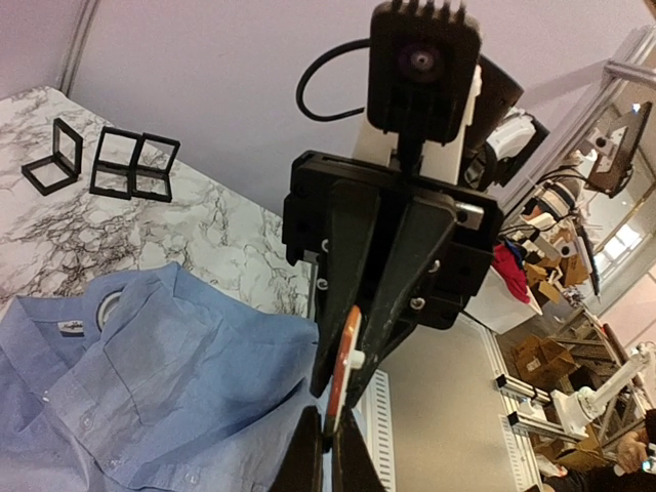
Is the spot at pixel (96, 328) further back in the scene than the spot at pixel (254, 391)? no
how far behind the spot at pixel (116, 449), depth-wise, is the spot at pixel (352, 57)? Measure in inches. 14.2 inches
Depth of the spot at pixel (358, 156) from the viewer? Measure in inches. 6.3 inches
distance from the spot at pixel (116, 449) to the spot at pixel (545, 343)? Measure in inches. 126.9 inches
What's the distance to the spot at pixel (543, 129) from the camera position? Measure in inches. 15.3 inches
Estimate depth: the spot at pixel (545, 343). Measure in inches. 100.6 inches
How far does the spot at pixel (96, 328) sit from the spot at pixel (543, 129)? Measure in inches. 21.7 inches
